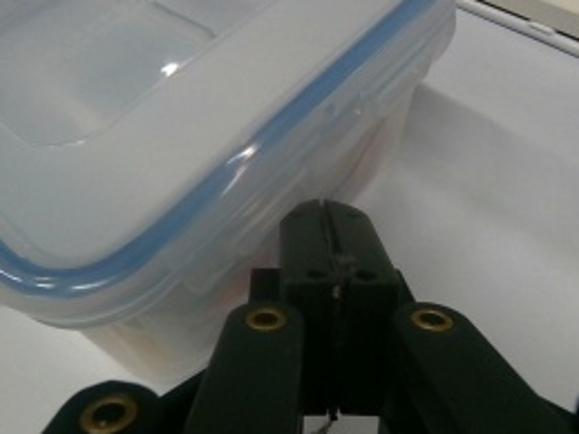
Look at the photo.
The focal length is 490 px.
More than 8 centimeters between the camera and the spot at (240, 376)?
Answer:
No.
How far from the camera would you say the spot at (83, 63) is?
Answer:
The estimated depth of the spot at (83, 63) from the camera is 19.3 centimeters.
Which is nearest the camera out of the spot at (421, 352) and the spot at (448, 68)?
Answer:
Of the spot at (421, 352) and the spot at (448, 68), the lower depth value goes to the spot at (421, 352).
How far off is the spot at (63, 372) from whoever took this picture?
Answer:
The distance from the camera to the spot at (63, 372) is 12.9 centimeters.
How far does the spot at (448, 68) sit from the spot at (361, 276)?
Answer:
The estimated distance from the spot at (448, 68) to the spot at (361, 276) is 13.8 centimeters.
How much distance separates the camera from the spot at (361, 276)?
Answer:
The depth of the spot at (361, 276) is 7.9 centimeters.
